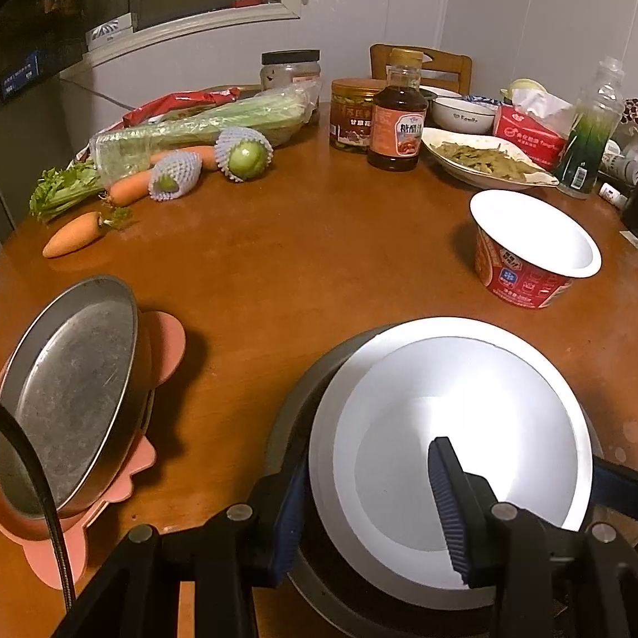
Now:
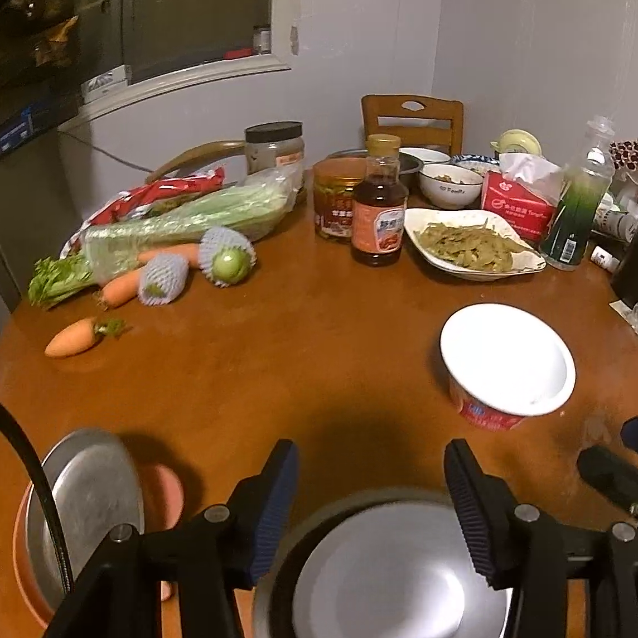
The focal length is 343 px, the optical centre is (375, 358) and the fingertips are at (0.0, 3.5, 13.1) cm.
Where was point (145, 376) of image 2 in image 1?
[152, 258]
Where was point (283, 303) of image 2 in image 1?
[300, 198]
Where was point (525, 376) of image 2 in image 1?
[554, 251]
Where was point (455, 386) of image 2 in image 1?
[485, 256]
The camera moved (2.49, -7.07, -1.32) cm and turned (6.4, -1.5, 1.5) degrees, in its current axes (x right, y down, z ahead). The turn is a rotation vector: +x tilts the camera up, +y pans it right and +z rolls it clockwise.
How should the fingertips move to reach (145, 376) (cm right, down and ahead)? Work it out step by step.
Match in image 1: (152, 258)
Lens distortion: too large to triangulate
Depth by eye ≈ 26.9 cm
Right of the camera ≈ -21.5 cm
Down from the camera ≈ 1.7 cm
From the fingertips = (right, down, depth) − fingertips = (-21.5, 1.7, 26.9) − (0.0, 3.5, 13.1) = (-21.5, -1.8, 13.8) cm
Would the fingertips close on that exact spot? no
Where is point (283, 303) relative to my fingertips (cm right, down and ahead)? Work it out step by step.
Match in image 1: (300, 198)
Lens distortion: too large to triangulate
Depth by eye ≈ 34.5 cm
Right of the camera ≈ -9.5 cm
Down from the camera ≈ -5.8 cm
From the fingertips = (right, down, depth) − fingertips = (-9.5, -5.8, 34.5) − (0.0, 3.5, 13.1) = (-9.5, -9.3, 21.4) cm
Would the fingertips close on that exact spot? no
